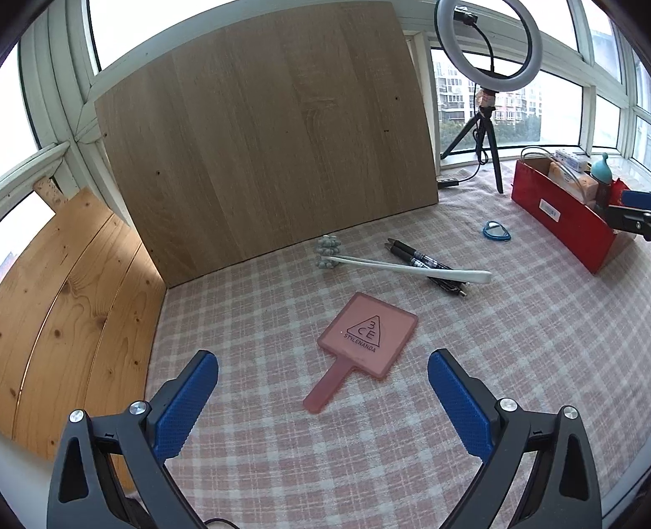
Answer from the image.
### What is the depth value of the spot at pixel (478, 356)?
It's roughly 23.0 cm from the lens.

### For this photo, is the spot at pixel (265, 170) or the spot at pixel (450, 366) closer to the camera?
Pretty sure it's the spot at pixel (450, 366).

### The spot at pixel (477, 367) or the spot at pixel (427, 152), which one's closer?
The spot at pixel (477, 367), by the look of it.

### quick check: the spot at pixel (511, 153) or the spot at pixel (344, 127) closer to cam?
The spot at pixel (344, 127) is nearer the lens.

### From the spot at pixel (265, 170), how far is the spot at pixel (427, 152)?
About 28.1 cm.

